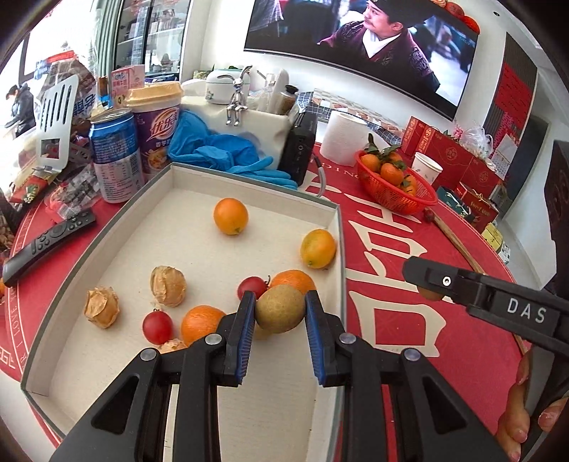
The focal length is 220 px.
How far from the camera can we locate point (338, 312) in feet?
0.485

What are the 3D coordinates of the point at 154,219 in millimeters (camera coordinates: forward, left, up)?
(210, 136, 26)

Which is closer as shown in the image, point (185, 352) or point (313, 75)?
point (185, 352)

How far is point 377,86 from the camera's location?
1322 millimetres

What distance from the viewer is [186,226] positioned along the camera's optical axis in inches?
8.39

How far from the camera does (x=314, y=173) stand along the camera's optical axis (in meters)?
0.361

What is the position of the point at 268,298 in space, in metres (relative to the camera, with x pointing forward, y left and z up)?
(0.108, 0.005, -0.028)

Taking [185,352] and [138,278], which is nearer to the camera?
[185,352]

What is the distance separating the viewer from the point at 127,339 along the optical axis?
4.83 inches

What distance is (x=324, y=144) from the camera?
16.53 inches

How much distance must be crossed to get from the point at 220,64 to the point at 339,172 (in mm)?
1874

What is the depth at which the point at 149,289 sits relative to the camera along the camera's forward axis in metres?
0.156

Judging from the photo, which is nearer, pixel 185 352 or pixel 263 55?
pixel 185 352

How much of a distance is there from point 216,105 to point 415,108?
192.8 cm

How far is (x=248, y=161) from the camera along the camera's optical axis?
272 mm

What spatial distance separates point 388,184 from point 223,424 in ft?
1.091

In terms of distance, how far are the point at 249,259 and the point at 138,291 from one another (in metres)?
0.105

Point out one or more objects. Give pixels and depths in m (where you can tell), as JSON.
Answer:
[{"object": "brown-green round fruit", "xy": [280, 308], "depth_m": 0.104}, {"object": "remote", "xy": [46, 245]}, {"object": "shallow white tray", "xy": [249, 185], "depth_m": 0.240}, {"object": "blue can", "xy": [114, 156], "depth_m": 0.177}]
